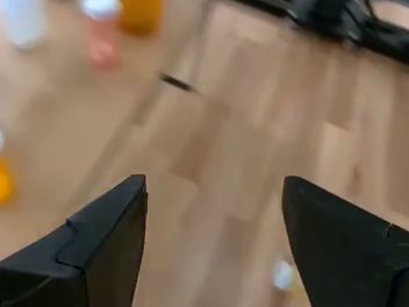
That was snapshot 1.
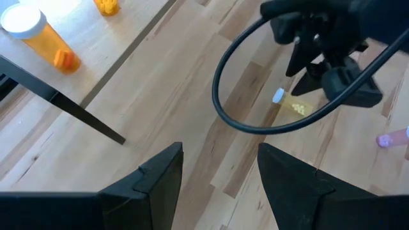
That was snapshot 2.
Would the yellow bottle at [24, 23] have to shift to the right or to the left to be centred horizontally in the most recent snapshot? right
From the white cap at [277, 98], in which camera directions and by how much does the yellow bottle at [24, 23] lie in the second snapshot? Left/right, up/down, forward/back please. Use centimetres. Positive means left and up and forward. 25.7, 3.4, -21.8
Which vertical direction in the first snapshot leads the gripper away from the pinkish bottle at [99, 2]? down
